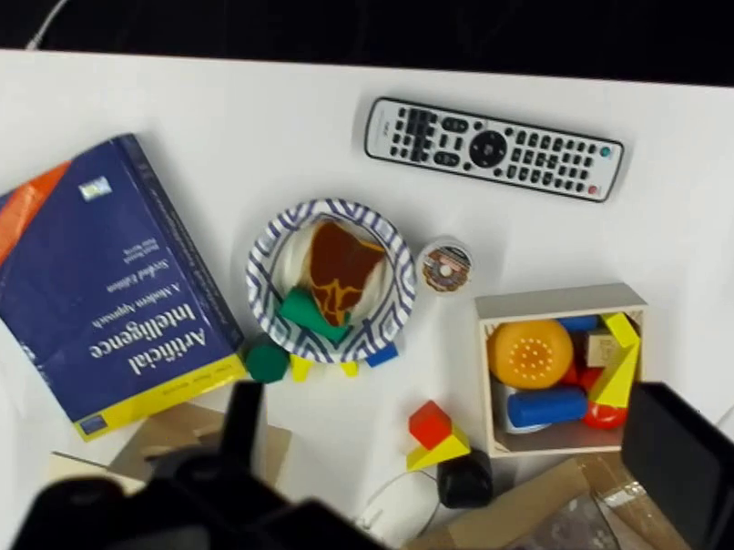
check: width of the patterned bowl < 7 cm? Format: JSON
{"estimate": false}
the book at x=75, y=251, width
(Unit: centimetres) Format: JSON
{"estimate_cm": 18.6}
